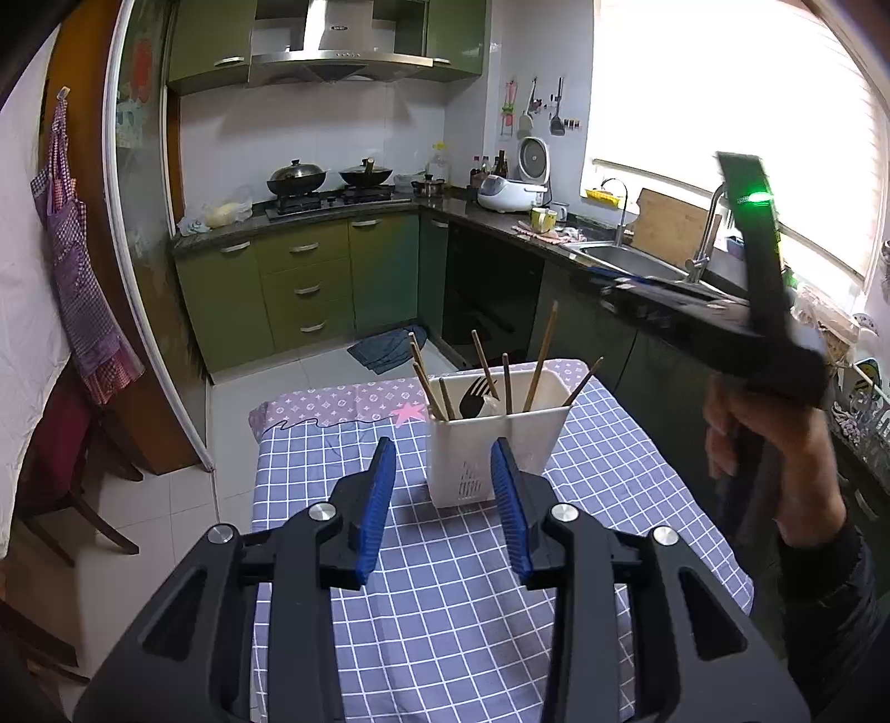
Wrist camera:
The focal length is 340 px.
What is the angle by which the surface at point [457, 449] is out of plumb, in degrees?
3°
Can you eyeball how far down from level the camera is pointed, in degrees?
35°
